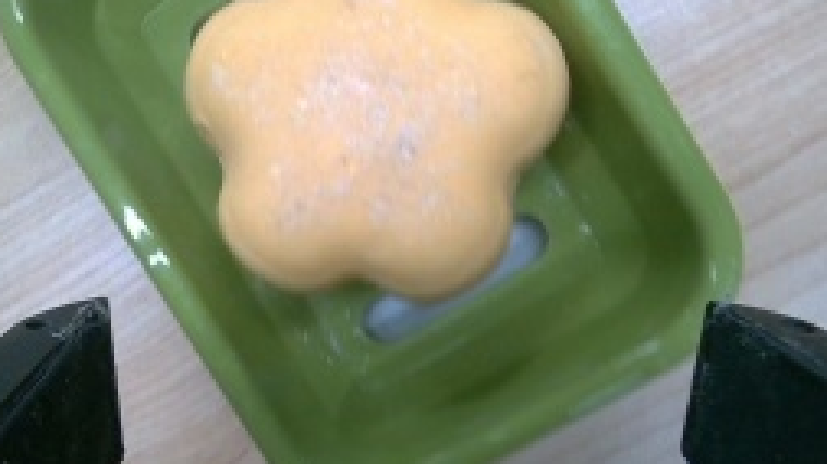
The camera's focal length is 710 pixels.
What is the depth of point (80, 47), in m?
0.134
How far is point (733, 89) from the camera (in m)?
0.143
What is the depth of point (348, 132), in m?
0.112
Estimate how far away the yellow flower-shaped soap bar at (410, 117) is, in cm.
11.6
